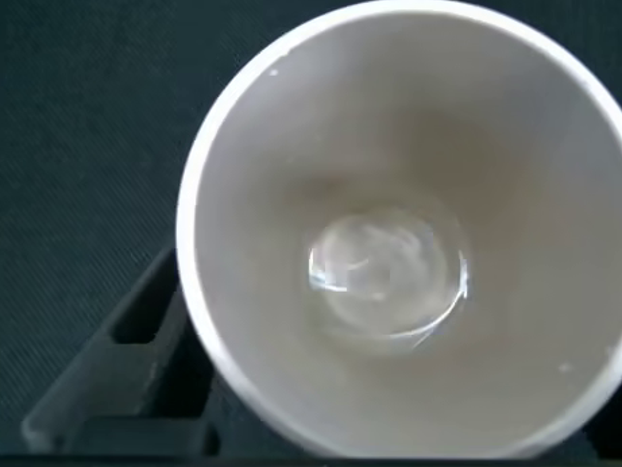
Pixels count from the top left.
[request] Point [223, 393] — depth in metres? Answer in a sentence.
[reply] From the viewpoint of this photo, point [223, 393] is 0.165 metres away.
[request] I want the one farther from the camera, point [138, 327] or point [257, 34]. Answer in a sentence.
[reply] Of point [138, 327] and point [257, 34], the one with the larger depth is point [257, 34].
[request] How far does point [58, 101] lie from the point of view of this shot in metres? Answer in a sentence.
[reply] The distance between the lens and point [58, 101] is 0.196 metres.
